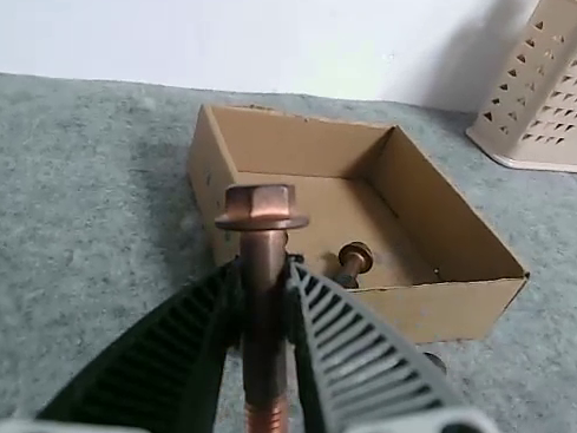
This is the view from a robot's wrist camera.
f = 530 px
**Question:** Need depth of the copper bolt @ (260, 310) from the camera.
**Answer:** 11.5 centimeters

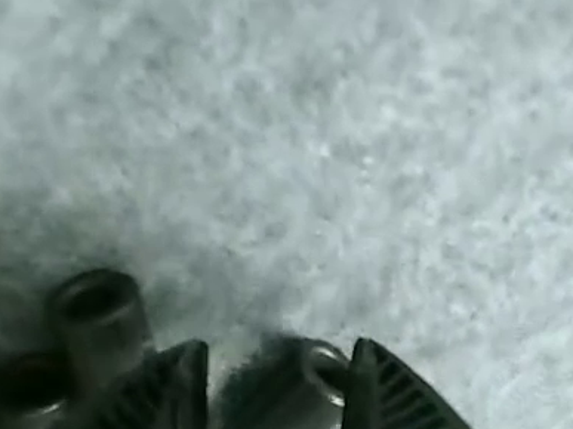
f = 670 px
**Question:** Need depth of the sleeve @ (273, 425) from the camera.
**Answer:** 14.9 centimeters

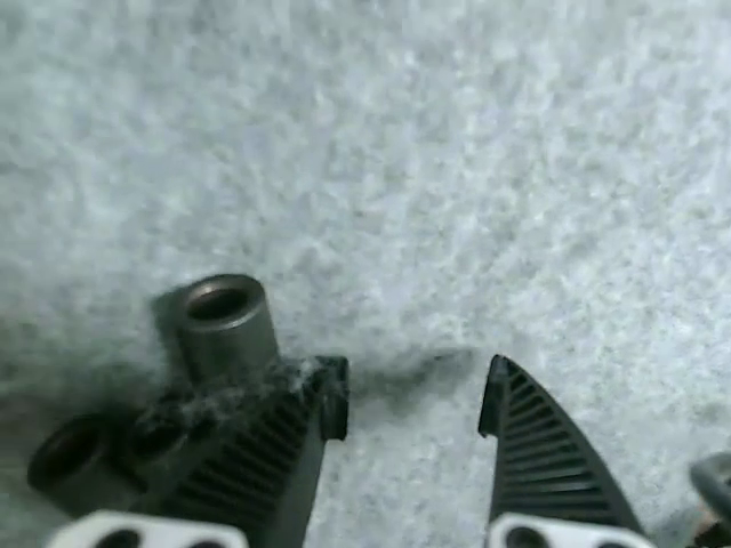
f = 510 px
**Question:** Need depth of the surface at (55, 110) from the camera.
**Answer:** 9.0 centimeters

